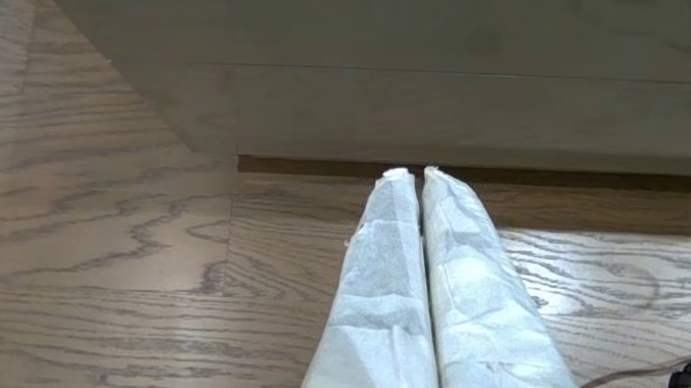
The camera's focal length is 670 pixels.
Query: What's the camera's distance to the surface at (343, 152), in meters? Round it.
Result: 0.74
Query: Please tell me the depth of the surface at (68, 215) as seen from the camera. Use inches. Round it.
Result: 34
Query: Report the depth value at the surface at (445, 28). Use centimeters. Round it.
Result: 45
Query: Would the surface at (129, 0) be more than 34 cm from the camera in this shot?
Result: yep
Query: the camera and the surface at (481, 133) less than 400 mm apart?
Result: nope
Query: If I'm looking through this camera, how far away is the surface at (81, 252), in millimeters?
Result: 852
